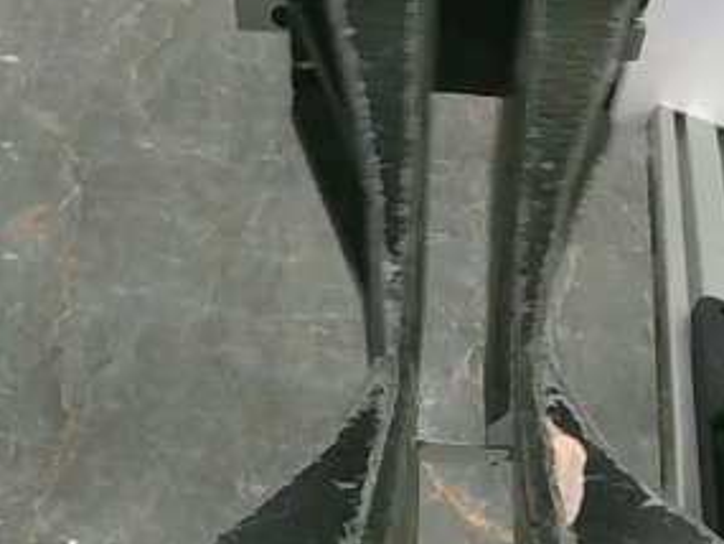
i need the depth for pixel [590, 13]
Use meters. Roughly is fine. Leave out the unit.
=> 0.16
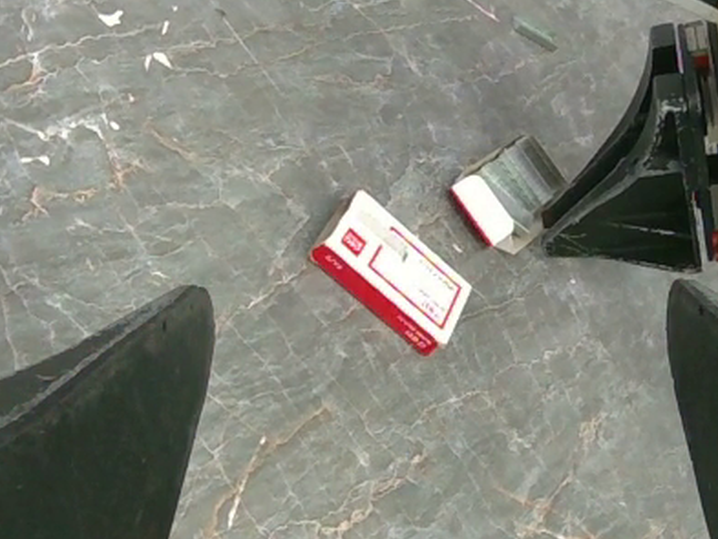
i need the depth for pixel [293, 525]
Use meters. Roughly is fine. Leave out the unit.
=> 0.28
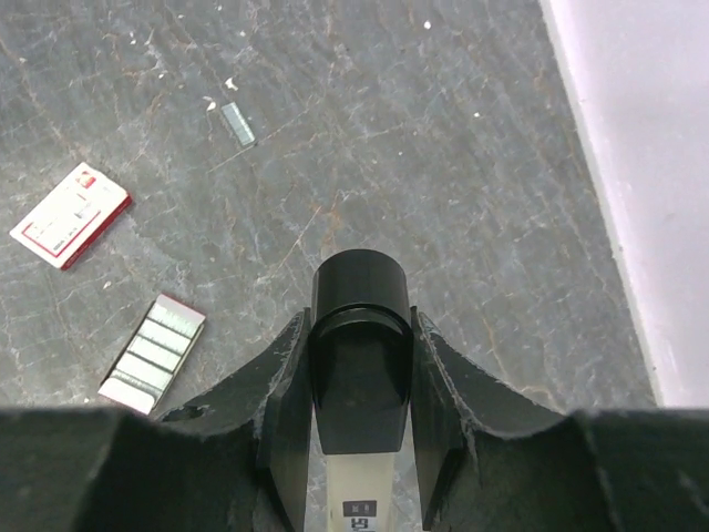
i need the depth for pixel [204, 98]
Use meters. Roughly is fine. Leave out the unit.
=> 0.38
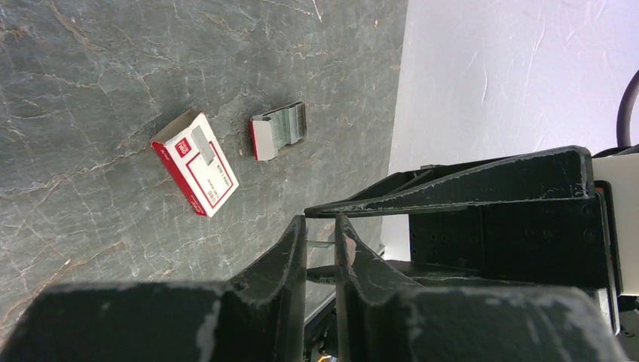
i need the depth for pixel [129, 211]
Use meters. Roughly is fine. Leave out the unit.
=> 0.20
